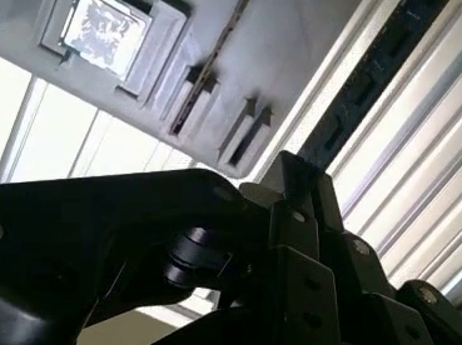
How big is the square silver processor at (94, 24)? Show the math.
Physical span ≈ 3.6 cm
Opposite edges: (70, 13), (139, 47)
Span in the image = √((139 - 70)² + (47 - 13)²) = 77 px
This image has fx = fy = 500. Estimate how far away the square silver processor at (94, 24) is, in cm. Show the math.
Distance = focal length · physical span / span in the image = 500 · 3.6 / 77 = 23.4 cm
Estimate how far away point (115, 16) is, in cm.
24.5
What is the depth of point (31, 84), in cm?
27.9
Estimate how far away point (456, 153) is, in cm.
30.3
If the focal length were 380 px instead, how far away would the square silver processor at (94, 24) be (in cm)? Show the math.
Distance = focal length · physical span / span in the image = 380 · 3.6 / 77 = 17.8 cm
